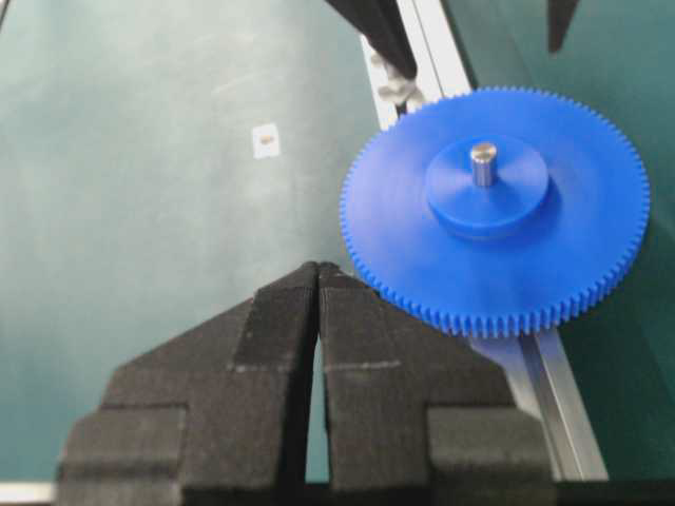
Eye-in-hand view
Prompt: Can you tell how far the shaft at (x=484, y=163) is from the camera? In centimetres, please. Round it. Tell me briefly.
Response: I'd say 32 cm.

Prompt: How far is pixel (x=123, y=272) from where the picture was taken? In centimetres, please. Round it. Tell me briefly.
Response: About 44 cm from the camera.

Prompt: does pixel (x=189, y=244) sit further than 20 cm away from the lens
Response: Yes

Prompt: ok so pixel (x=449, y=149) and pixel (x=305, y=172), which one is further away from the camera in this shot
Tell me briefly.
Response: Pixel (x=305, y=172) is more distant.

Prompt: Find which of pixel (x=556, y=362) and pixel (x=535, y=96) lies farther from the camera. Tell me briefly.
Response: Farther: pixel (x=535, y=96)

Prompt: What's the z-distance of pixel (x=608, y=397) from the camera? In centimetres, please. Round it. Tell me briefly.
Response: That's 32 cm.

Prompt: If I drew a straight line from the shaft at (x=484, y=163) to pixel (x=123, y=272), how long would it be? In centimetres, please. Round it. Tell me briefly.
Response: Somewhere around 24 cm.

